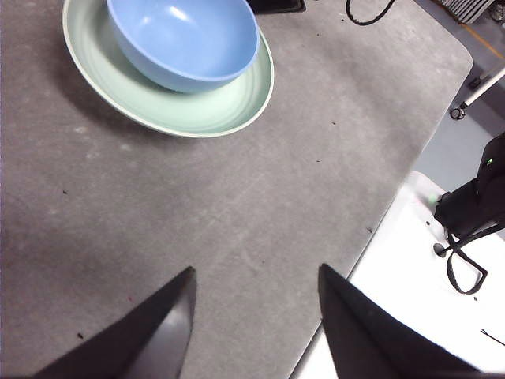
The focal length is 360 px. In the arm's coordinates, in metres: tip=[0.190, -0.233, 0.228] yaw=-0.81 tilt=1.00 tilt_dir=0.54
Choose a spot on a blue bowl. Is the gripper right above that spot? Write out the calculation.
Blue bowl: pixel (183, 38)
Spot straight below the gripper: (173, 369)
Offset right in the picture ≈ -0.042 m, ignoring height (the point only appears right of the landing spot because of the viewpoint)
Offset up in the picture ≈ 0.323 m
Picture right, in the arm's axes = (cos(yaw), sin(yaw)) = (cos(-0.81), sin(-0.81)) = (0.689, -0.724)
Picture up, in the arm's axes = (-sin(yaw), cos(yaw)) = (0.724, 0.689)
Move = offset right * picture right + offset up * picture up = -0.042 * (0.689, -0.724) + 0.323 * (0.724, 0.689) = (0.205, 0.253) m
Goal = tip + move = (0.190, -0.233) + (0.205, 0.253) = (0.395, 0.020) m
Distance to move = sqrt(0.205^2 + 0.253^2) = 0.326 m
Lined up (within 0.02 m)? 0.326 >= 0.02, so no
